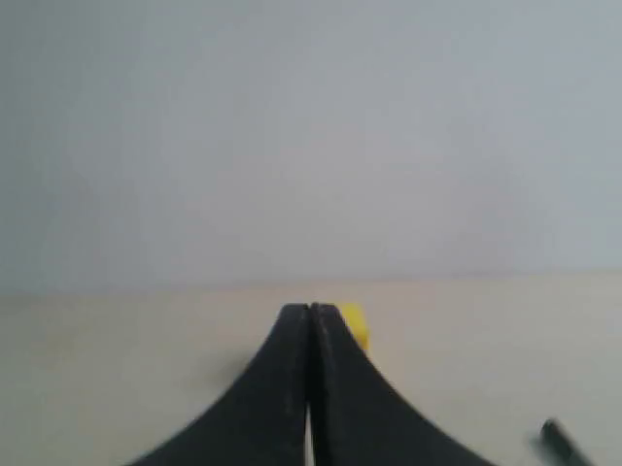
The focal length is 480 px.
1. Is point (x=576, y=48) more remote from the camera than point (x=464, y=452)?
Yes
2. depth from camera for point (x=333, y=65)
0.620 m
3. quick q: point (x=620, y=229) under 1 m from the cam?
Yes
